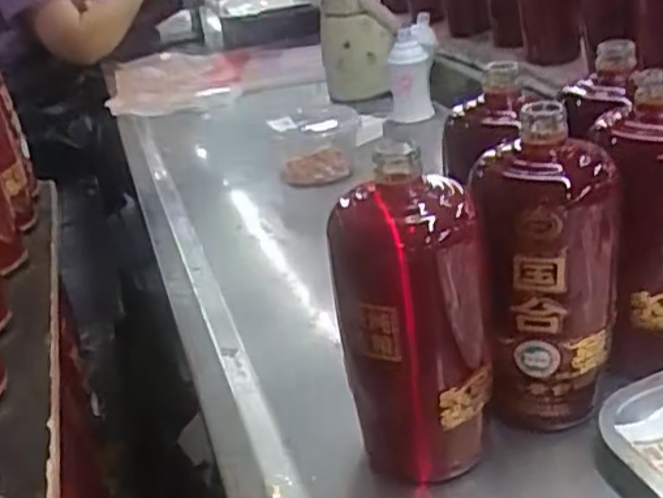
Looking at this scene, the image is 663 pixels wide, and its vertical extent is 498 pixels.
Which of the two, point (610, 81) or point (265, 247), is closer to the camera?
point (610, 81)

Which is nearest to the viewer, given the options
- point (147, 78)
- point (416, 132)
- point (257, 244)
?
point (416, 132)

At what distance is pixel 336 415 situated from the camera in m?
1.782

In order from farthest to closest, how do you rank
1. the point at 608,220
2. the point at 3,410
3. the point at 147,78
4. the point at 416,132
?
the point at 147,78 > the point at 416,132 > the point at 3,410 > the point at 608,220

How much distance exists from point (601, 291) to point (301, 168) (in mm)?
551

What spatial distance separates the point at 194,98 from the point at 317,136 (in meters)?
0.501

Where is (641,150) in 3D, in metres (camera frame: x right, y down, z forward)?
(0.190, -0.060, 0.478)

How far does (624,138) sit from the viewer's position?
479 mm

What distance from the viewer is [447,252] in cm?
40.5

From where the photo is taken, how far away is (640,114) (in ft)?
1.586

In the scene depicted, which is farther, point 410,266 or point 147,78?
point 147,78

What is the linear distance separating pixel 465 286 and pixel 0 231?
1.507 ft

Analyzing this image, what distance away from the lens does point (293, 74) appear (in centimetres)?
135.2

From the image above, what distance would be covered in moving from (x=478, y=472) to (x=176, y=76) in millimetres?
1117

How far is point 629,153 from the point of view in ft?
1.600

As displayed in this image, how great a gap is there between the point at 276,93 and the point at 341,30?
0.744 feet

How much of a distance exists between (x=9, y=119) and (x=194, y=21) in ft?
3.241

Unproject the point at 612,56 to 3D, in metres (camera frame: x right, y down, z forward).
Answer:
(0.198, -0.135, 0.550)

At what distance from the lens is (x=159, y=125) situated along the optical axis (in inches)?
51.41

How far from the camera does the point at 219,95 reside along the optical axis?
4.447ft

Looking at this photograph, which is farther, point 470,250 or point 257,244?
point 257,244

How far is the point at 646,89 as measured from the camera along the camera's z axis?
18.75 inches

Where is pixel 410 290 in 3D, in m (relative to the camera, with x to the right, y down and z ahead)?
(0.042, 0.022, 0.410)
